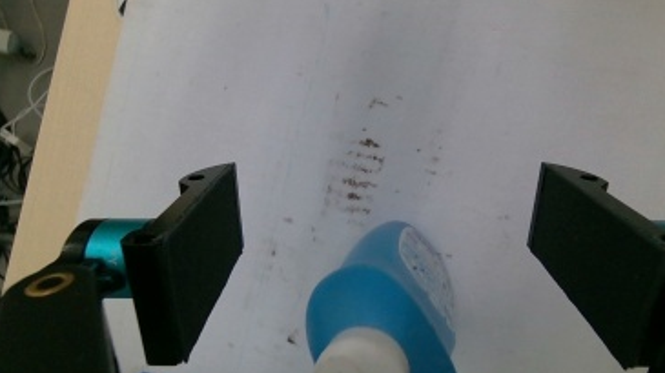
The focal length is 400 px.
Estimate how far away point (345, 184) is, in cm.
32.9
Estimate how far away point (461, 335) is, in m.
0.308
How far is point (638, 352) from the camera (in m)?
0.072
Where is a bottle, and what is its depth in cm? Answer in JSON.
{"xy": [379, 312], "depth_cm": 15.1}
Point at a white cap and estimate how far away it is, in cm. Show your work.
Location: (361, 368)
Opposite edges: (317, 362), (407, 362)
Span in the image = 407 - 317 = 90 px
Real span ~ 3.0 cm
Depth = focal length * real span / span in the image = 400 * 3.0 / 90 = 13.3 cm
